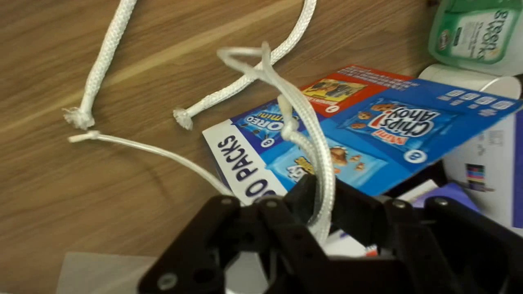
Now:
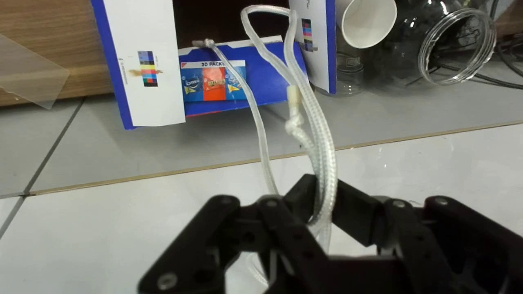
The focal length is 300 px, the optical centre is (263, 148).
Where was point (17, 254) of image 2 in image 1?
out of view
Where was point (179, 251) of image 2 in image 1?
on the gripper
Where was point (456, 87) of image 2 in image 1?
out of view
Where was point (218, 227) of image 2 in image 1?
on the gripper
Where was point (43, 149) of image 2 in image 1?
out of view
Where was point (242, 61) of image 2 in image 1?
hidden
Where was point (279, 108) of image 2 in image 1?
hidden
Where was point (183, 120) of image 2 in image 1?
out of view
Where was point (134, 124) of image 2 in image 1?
out of view
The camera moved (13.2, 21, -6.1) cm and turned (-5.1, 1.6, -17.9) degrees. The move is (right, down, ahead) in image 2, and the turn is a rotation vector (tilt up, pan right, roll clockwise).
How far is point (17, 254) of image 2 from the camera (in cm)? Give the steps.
Match in image 1: out of view, so can't triangulate
Depth ≈ 32.5 cm
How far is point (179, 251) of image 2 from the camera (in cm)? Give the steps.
Match in image 1: it moves with the camera, so can't triangulate
Depth ≈ 9.5 cm
